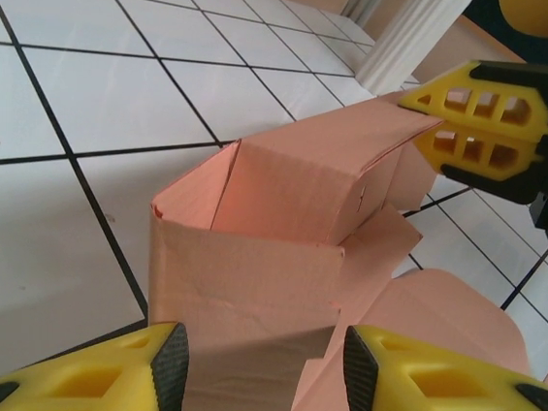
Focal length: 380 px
**Question:** From the camera's viewpoint, is the point at 422,224 closer in than the point at 70,95?
**Answer:** No.

**Question:** what is distance between the point at 422,224 and the point at 70,95
Give it in cm. Just the number.
**Answer:** 28.4

**Question:** Guess how far the point at 546,208 is from the lens. Give it in cm. Just the number.
**Answer:** 19.1

**Question:** What's the difference between how far the point at 94,133 is and how far the point at 454,118 is from the camera in cm? Just the number.
**Answer:** 4.6

**Question:** Which of the point at 474,38 or the point at 122,150 is the shorter distance from the camera?
**Answer:** point at 122,150

